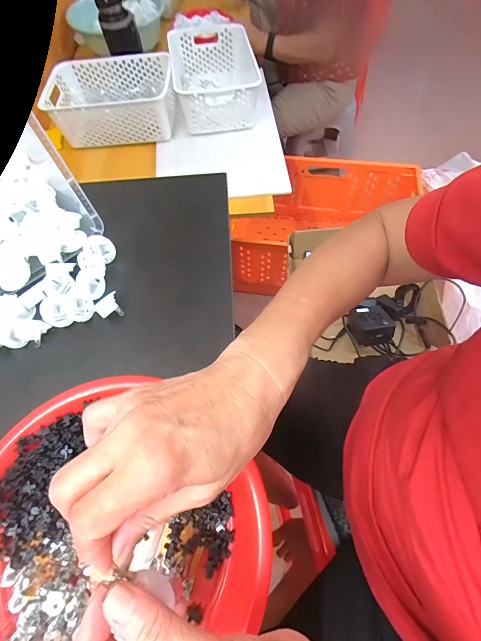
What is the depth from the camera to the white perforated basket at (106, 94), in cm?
84.5
